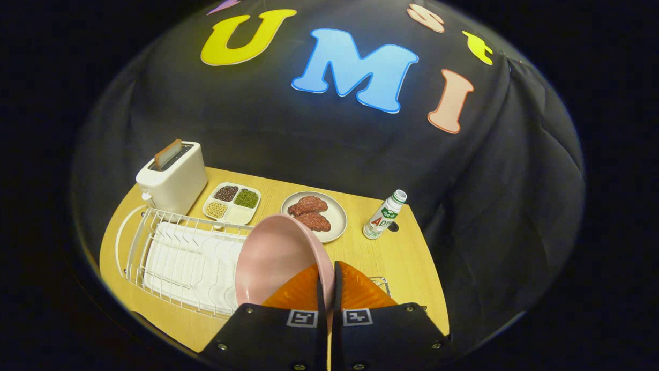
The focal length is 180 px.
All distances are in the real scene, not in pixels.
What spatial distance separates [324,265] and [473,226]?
0.793 metres

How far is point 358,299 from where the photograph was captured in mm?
78

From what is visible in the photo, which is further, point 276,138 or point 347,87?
point 276,138

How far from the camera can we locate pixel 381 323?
0.051 m

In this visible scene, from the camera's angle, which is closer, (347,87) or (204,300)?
(204,300)

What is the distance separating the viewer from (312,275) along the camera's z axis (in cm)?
11.1

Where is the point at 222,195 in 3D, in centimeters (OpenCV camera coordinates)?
(-33.5, 3.3, 47.4)

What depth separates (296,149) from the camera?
0.586 meters

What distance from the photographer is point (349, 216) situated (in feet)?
1.933

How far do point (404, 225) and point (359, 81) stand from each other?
0.600 metres

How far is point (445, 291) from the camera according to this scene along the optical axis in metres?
0.554

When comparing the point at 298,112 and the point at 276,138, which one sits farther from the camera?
the point at 276,138

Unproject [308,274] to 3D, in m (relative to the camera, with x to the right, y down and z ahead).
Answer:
(-0.016, 0.074, 0.112)

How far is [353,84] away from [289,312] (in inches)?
22.72

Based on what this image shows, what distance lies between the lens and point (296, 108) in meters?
0.491

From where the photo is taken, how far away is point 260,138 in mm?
547

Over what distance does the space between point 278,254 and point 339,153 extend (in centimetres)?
46.9
